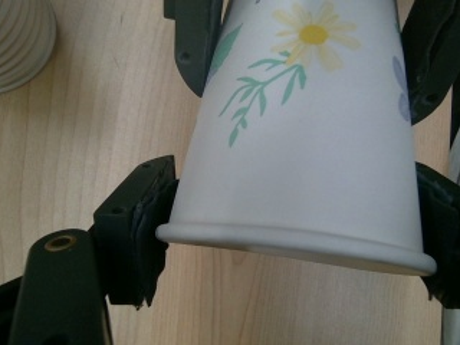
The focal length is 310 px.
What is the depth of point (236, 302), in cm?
16.9
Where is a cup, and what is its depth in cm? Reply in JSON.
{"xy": [296, 190], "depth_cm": 5.3}
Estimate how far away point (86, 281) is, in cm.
5.5
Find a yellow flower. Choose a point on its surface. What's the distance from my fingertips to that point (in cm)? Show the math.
Where the fingertips would meet: pixel (273, 193), depth ≈ 11.4 cm
Yellow flower: pixel (311, 32), depth ≈ 6.5 cm
Forward = object depth - fingertip depth = 6.5 - 11.4 = -4.9 cm
Right of the fingertips ≈ 0.4 cm
Down from the fingertips ≈ -3.7 cm
Total distance = sqrt(forward^2 + right^2 + down^2) = sqrt((-4.9)^2 + 0.4^2 + (-3.7)^2) = 6.2 cm
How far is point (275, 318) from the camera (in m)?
0.17
